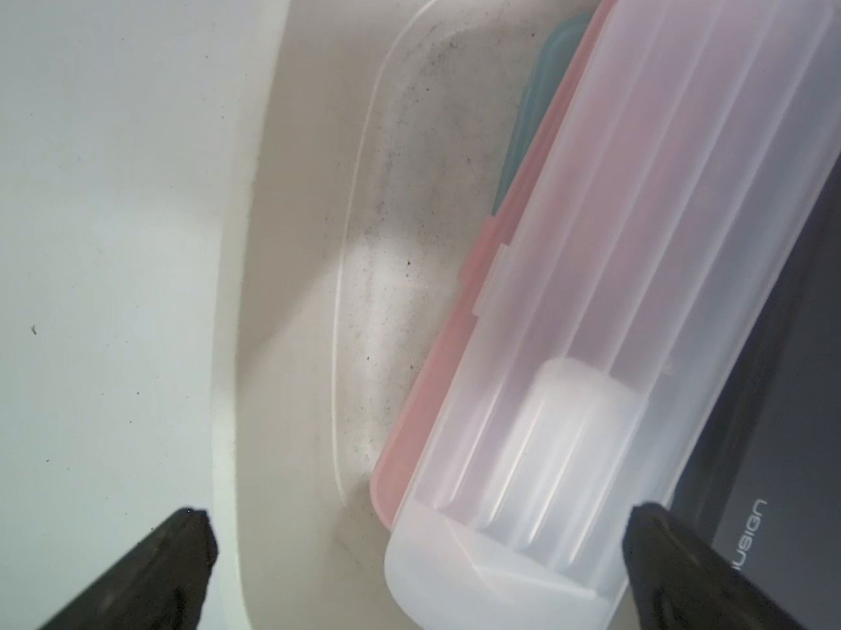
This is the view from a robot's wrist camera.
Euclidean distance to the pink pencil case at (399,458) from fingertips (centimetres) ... 6.3
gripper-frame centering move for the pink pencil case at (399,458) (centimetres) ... 0.9 left; 3.7 down
